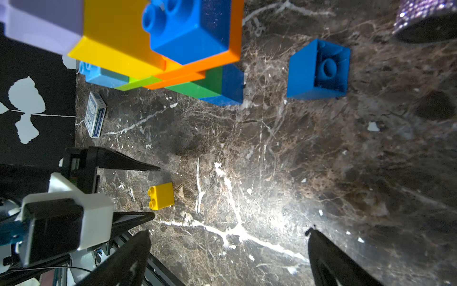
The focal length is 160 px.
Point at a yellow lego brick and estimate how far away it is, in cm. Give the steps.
Position in the image: (161, 194)
Endpoints: (151, 198), (173, 194)
Span in the image = √((173 − 151)² + (198 − 194)²) = 22 px
Real span ≈ 3.2 cm
Depth = focal length × real span / span in the image = 160 × 3.2 / 22 = 23.3 cm
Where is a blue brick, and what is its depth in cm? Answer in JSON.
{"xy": [319, 64], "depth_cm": 11.8}
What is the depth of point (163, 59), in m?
0.096
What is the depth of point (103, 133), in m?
0.412
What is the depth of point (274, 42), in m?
0.157
